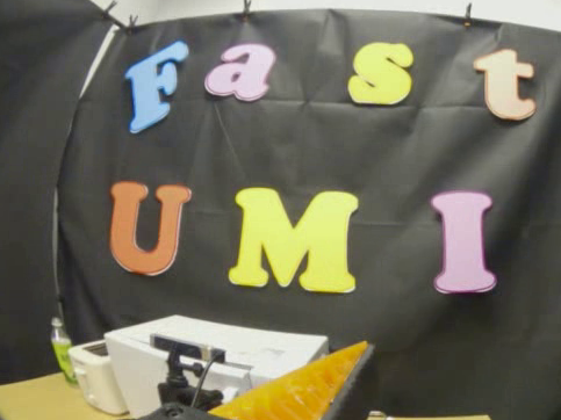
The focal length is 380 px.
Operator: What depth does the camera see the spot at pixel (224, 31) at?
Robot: 125.5 centimetres from the camera.
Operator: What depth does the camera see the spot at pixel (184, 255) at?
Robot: 113.4 centimetres from the camera.
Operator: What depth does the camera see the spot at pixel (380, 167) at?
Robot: 103.8 centimetres from the camera.
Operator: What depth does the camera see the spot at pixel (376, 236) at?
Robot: 100.1 centimetres from the camera.
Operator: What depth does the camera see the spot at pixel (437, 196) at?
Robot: 95.6 centimetres from the camera.
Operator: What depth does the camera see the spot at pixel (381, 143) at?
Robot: 104.5 centimetres from the camera.
